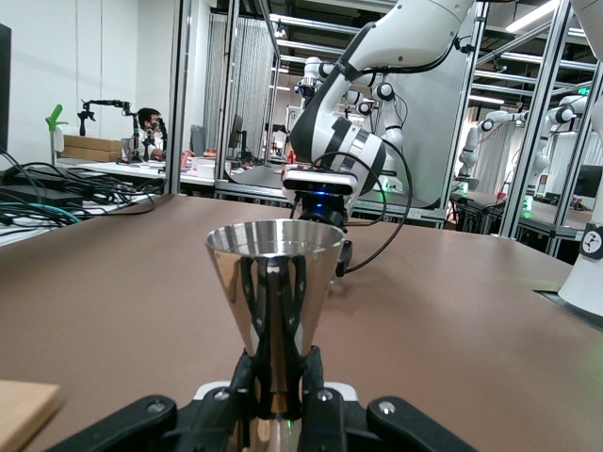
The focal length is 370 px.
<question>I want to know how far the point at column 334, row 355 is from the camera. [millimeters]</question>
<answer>384</answer>
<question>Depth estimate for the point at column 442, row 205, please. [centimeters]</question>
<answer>188.4</answer>
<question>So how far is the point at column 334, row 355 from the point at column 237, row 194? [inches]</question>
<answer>59.7</answer>
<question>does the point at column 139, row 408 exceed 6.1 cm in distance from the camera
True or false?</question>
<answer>true</answer>
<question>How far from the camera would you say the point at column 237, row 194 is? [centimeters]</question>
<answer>182.4</answer>
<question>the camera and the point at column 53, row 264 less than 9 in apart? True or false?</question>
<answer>false</answer>
